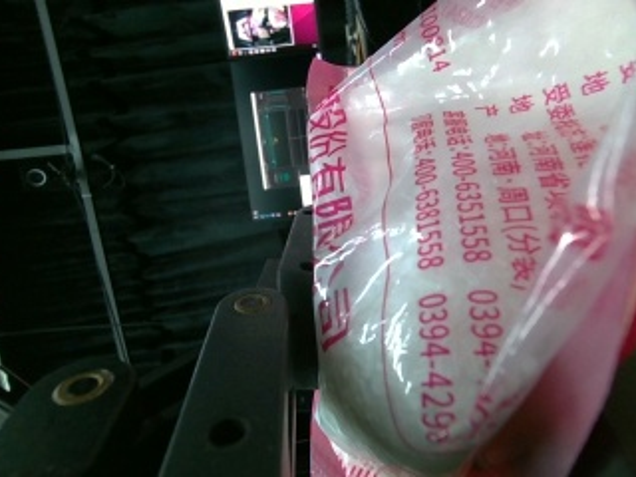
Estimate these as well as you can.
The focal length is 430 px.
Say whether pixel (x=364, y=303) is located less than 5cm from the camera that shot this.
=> No.
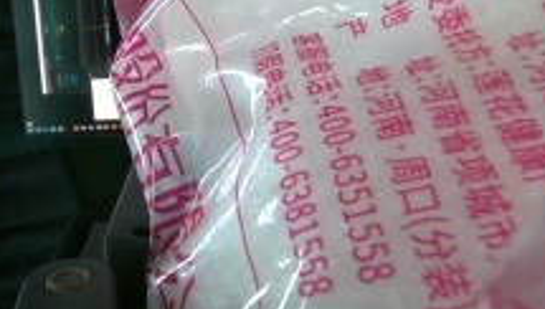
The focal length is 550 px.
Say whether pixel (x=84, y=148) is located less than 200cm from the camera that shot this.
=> No.
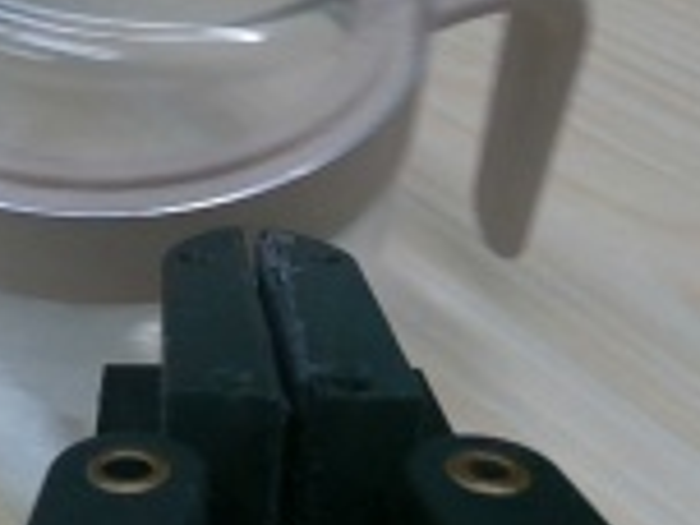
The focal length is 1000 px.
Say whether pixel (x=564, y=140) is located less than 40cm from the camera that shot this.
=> Yes.
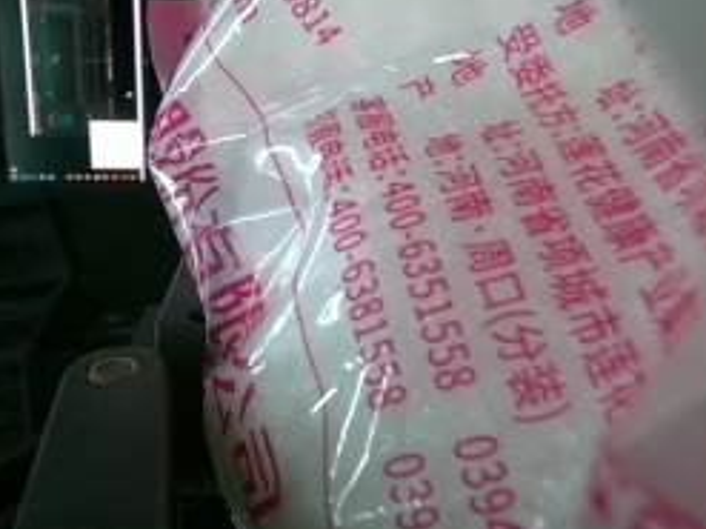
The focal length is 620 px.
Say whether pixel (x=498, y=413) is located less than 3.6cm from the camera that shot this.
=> No.
